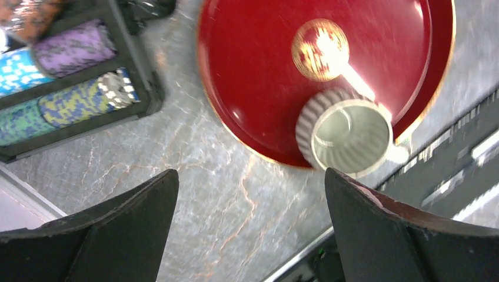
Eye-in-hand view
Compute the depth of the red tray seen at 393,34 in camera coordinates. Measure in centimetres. Its depth is about 31.4 centimetres.
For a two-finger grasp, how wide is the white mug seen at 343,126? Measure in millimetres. 99 millimetres or so.
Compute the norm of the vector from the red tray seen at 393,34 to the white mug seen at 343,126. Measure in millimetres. roughly 127 millimetres
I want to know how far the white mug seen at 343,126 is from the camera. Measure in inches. I'd say 13.2 inches.
